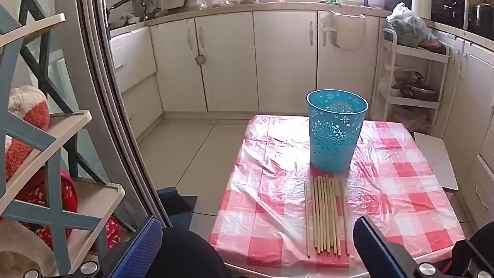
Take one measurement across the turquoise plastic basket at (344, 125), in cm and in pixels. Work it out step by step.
Physical span ~ 10.7 cm
Opposite edges: (309, 131), (360, 131)
Span in the image = 360 - 309 = 51 px
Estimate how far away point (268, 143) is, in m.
0.634
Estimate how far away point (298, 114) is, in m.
1.542
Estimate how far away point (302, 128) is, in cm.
68.5
